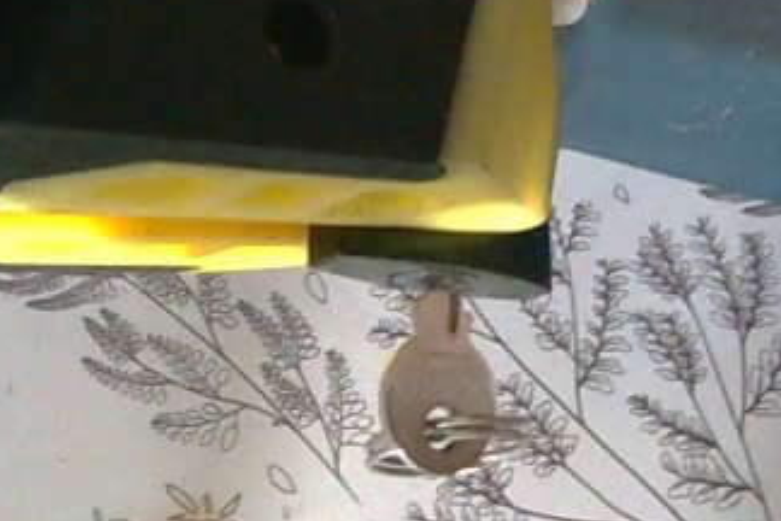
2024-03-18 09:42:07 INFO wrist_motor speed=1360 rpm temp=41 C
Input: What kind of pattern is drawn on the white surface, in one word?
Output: Botanical
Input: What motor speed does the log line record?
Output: 1360 rpm
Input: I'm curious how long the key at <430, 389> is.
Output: Roughly 2.2 centimetres.
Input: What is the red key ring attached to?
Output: The ring is silver rather than red, and it goes through the hole in the key.
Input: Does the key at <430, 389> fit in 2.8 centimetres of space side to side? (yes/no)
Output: Yes
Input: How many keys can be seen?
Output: One key
